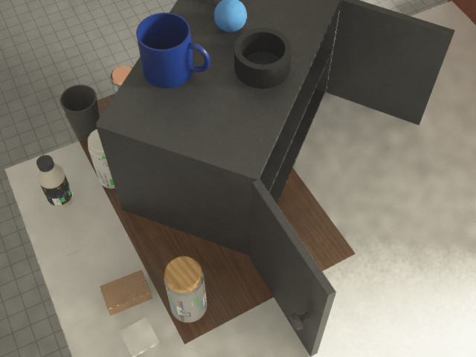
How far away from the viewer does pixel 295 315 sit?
100.5 cm

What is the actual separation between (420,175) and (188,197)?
505mm

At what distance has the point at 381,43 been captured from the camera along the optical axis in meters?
1.262

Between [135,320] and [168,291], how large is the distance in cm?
13.4

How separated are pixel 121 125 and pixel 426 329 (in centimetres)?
64.4

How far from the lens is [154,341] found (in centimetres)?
112.7

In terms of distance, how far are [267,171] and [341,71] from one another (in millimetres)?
344

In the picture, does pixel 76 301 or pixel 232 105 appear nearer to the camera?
pixel 232 105

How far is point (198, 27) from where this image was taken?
1182 millimetres

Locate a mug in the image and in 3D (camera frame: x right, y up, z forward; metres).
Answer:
(169,61), at (-0.111, 0.191, 1.047)

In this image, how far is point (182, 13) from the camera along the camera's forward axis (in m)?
1.203

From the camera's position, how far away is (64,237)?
124.9 centimetres

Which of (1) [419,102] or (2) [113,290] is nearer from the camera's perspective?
(2) [113,290]

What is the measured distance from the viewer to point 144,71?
1096mm

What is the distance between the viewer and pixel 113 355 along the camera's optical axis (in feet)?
3.681

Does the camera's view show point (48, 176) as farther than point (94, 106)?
No

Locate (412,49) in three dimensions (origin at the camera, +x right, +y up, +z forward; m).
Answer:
(0.336, 0.249, 1.238)

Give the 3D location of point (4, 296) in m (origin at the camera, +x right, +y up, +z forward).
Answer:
(-0.753, -0.381, 2.072)

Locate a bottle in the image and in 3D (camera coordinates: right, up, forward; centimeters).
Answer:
[53,183], at (-34.6, -0.9, 120.8)
